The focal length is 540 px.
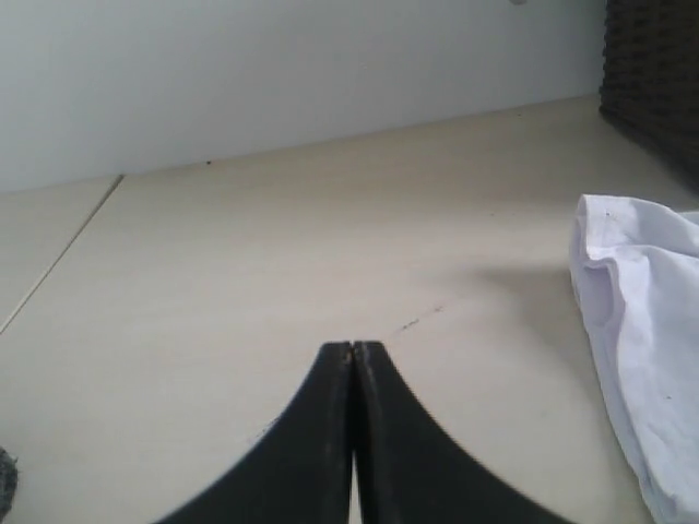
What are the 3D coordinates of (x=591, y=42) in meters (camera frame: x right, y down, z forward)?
(0.274, -0.220, 0.610)

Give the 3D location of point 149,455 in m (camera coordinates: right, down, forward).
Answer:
(-0.117, 0.129, 0.320)

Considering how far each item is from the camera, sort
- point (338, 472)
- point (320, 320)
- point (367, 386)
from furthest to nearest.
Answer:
point (320, 320) > point (367, 386) > point (338, 472)

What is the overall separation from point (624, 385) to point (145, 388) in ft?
0.971

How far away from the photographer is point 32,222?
624 millimetres

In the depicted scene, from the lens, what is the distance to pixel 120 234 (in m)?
0.561

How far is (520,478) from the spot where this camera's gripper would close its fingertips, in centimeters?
19.0

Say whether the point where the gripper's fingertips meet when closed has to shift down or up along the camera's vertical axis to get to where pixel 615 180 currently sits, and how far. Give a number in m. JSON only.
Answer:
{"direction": "up", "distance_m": 0.082}

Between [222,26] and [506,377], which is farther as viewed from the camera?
[222,26]

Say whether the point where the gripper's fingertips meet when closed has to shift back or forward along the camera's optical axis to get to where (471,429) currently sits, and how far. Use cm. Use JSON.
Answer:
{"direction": "forward", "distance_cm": 17.5}

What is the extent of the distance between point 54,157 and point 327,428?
2.377 feet

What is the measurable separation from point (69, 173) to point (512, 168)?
550mm

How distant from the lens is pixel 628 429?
27.6cm

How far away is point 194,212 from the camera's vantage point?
1.884 feet

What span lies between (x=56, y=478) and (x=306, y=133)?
460 mm

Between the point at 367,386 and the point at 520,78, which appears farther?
the point at 520,78

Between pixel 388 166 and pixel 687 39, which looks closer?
pixel 687 39

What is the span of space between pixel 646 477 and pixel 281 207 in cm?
38.8

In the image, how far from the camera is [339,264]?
0.448m

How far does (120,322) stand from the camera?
0.436m

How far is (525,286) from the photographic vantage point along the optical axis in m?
0.384

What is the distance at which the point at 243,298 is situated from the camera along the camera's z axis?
1.418ft

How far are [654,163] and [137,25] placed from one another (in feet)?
1.798

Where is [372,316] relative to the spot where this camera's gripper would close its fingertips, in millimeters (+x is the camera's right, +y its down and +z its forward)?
(17, 25, 267)

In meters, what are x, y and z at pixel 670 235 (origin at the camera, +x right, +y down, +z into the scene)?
(0.201, -0.002, 0.338)

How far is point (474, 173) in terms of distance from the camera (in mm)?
538

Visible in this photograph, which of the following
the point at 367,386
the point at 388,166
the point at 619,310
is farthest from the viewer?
the point at 388,166
